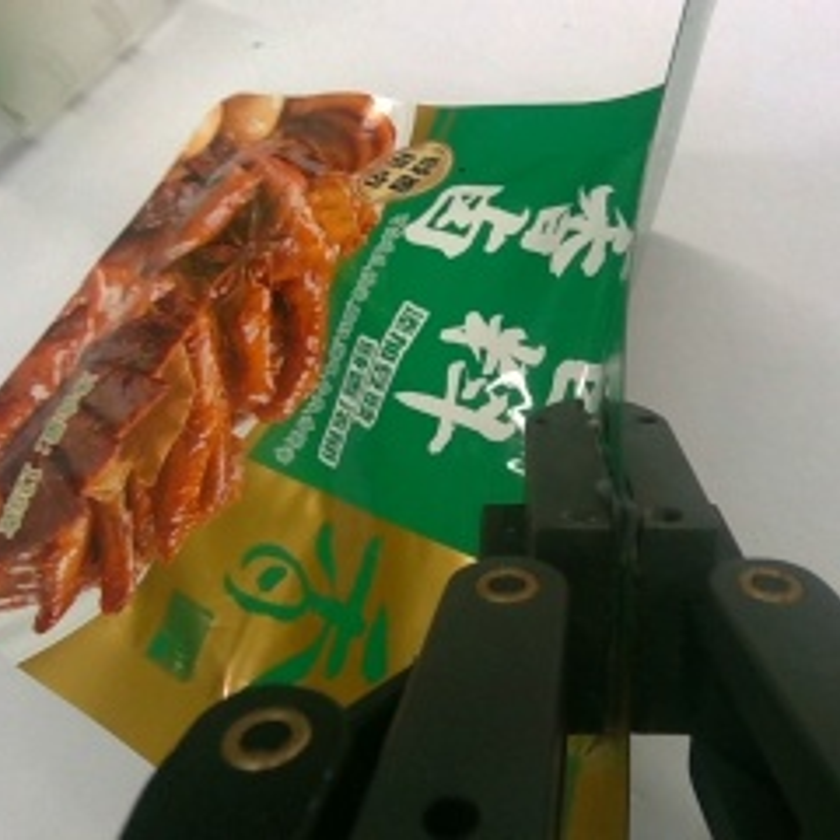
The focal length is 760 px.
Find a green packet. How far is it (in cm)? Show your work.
Pixel: (187, 519)
Opposite edges: (66, 698), (530, 105)
Size in pixels = sqrt((530 - 66)**2 + (698 - 105)**2) = 753 px
Actual size ~ 18.1 cm
Depth = focal length * actual size / size in pixels = 760 * 18.1 / 753 = 18.3 cm
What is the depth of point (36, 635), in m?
0.17
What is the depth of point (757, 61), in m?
0.21
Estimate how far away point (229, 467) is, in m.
0.17
